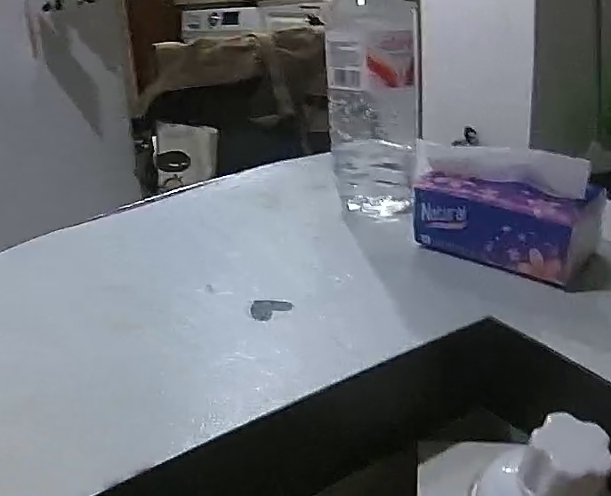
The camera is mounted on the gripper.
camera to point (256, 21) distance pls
262.9 centimetres.

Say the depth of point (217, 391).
33.2 centimetres.

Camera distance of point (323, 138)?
128.9 centimetres.

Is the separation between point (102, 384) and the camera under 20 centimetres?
No.

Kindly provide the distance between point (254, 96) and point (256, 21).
157.6 centimetres.

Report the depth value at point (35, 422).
31.8 centimetres.

